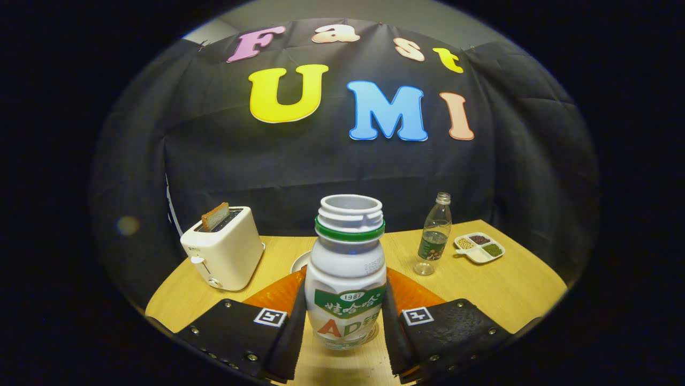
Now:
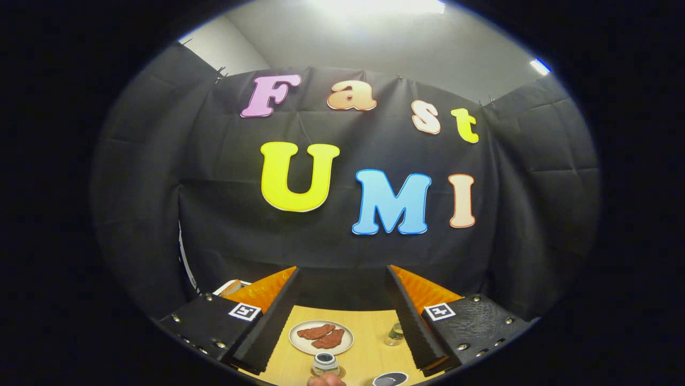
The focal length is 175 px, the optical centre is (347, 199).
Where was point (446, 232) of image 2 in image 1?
[448, 142]
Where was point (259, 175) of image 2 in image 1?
[248, 98]
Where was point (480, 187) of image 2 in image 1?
[473, 107]
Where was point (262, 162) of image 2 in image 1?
[250, 87]
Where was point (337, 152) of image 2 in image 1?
[326, 69]
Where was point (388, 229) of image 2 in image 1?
[388, 134]
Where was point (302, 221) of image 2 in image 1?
[295, 135]
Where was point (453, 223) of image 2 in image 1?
[452, 134]
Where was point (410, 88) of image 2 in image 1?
[391, 30]
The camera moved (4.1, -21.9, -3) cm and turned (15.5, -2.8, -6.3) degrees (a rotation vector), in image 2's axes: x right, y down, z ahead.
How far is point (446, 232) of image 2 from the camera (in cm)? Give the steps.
In image 1: (448, 142)
Lens distortion: too large to triangulate
Estimated depth ≈ 71.9 cm
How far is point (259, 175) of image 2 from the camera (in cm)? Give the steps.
In image 1: (248, 98)
Lens distortion: too large to triangulate
Estimated depth ≈ 63.2 cm
